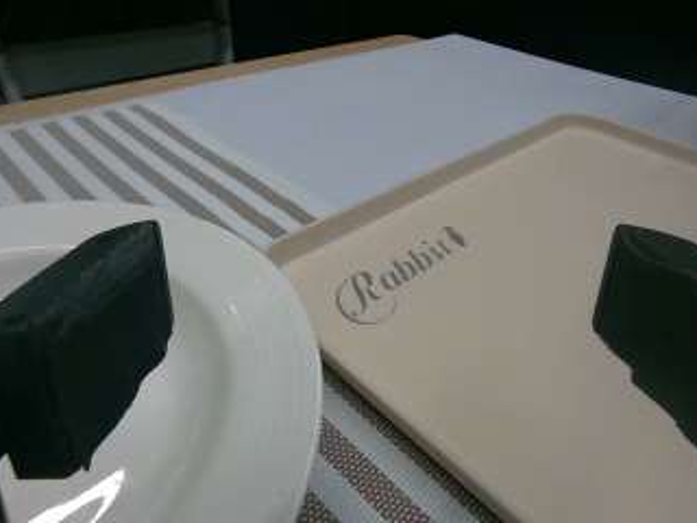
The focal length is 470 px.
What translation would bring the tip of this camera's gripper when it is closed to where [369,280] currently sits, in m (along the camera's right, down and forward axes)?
(0.000, 0.008, 0.135)

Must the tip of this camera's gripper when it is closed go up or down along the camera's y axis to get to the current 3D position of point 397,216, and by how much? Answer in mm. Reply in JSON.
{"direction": "up", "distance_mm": 30}

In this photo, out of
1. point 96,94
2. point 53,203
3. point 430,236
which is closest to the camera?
point 53,203

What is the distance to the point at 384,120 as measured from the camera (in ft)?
1.42

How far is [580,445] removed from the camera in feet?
0.58

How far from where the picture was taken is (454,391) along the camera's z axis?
194mm

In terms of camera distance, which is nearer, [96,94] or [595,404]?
[595,404]

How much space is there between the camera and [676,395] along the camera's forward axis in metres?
0.07

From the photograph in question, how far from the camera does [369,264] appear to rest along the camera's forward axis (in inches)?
10.08

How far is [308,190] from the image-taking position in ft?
1.04

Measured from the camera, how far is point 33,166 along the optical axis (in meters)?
0.32

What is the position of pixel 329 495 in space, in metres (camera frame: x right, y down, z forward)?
(-0.006, 0.079, 0.158)

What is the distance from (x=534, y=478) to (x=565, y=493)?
0.42 inches

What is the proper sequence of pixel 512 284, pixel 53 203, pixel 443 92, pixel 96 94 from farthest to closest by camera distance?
1. pixel 443 92
2. pixel 96 94
3. pixel 512 284
4. pixel 53 203

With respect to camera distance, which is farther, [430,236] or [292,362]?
[430,236]

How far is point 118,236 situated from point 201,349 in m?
0.10

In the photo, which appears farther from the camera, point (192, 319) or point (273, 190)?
point (273, 190)

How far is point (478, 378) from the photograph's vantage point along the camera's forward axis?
0.20 metres

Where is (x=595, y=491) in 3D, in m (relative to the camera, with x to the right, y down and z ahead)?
(0.087, 0.081, 0.164)

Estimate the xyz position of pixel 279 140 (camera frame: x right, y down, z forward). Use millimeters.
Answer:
(-55, -97, 380)

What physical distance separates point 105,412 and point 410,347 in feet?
0.51

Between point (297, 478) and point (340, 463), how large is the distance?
0.04 m

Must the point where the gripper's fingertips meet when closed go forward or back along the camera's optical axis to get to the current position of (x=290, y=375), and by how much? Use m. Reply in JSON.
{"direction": "forward", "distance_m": 0.043}

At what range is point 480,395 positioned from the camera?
19.3cm

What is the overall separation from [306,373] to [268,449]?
0.03m

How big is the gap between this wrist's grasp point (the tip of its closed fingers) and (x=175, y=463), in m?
0.10

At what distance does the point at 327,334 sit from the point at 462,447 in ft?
0.24
